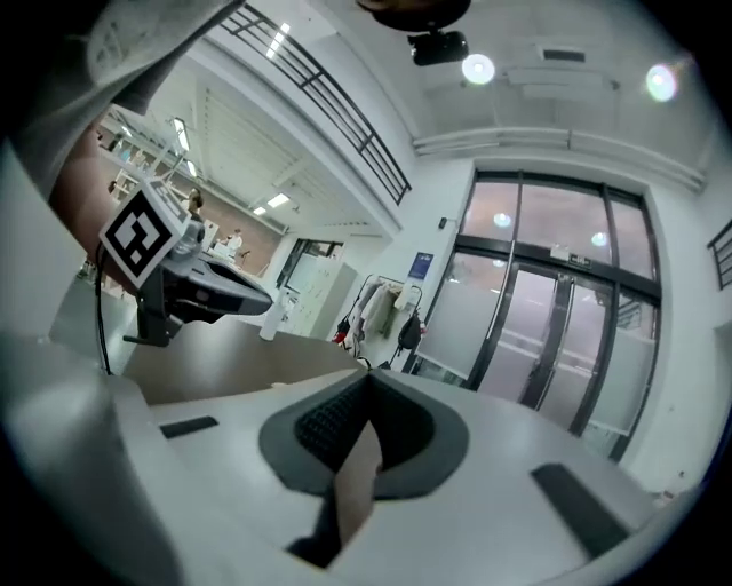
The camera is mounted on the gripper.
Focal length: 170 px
**How far is the point at (x=312, y=133) to the point at (x=424, y=195) (meters)?**
2.27 meters.

**How far is the point at (x=263, y=243) to the point at (x=406, y=316) (meters)?**
6.40 meters.

**How far is the point at (x=240, y=210) to the point at (x=261, y=274) (meters)?**
2.62 meters.

**Which object, the point at (x=406, y=316) or the point at (x=253, y=342), has more distance to the camera?**
The point at (x=406, y=316).

**depth check: the point at (x=312, y=133) beyond the point at (x=261, y=274)? Reply YES or NO.**
NO.

**Give the depth of the point at (x=240, y=210) relative to the camera. I need it in meters.**
5.17 meters.

**What depth would a depth sensor at the camera report for the point at (x=424, y=195) (meters)?**
3.01 meters.

